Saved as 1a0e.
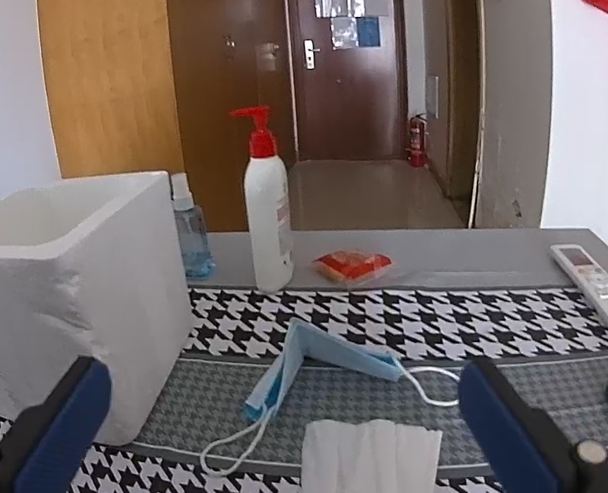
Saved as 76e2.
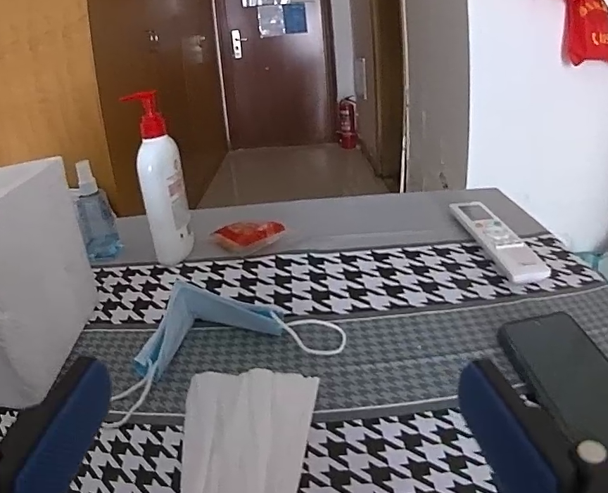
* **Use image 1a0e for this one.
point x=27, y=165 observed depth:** 1.37 metres
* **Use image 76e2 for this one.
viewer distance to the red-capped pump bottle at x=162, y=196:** 0.45 metres
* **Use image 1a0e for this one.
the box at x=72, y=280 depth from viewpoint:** 0.22 metres
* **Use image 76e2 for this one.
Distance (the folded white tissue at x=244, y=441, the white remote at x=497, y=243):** 0.34 metres
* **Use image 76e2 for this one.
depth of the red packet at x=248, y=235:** 0.49 metres
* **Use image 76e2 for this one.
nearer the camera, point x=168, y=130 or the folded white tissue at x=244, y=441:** the folded white tissue at x=244, y=441
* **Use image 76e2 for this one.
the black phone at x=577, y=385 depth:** 0.25 metres
